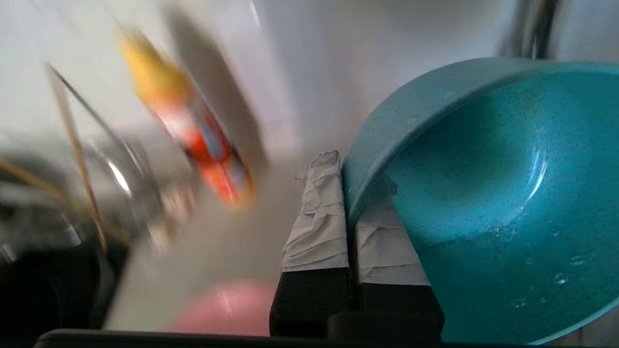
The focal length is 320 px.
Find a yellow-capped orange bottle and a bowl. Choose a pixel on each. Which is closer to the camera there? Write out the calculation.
Yellow-capped orange bottle: at (188, 125), depth ≈ 37.1 cm
Bowl: at (484, 194), depth ≈ 17.7 cm
Depths: 17.7 < 37.1
Closer: bowl
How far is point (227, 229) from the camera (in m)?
0.445
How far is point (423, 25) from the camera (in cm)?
39.4
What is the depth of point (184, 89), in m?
0.355
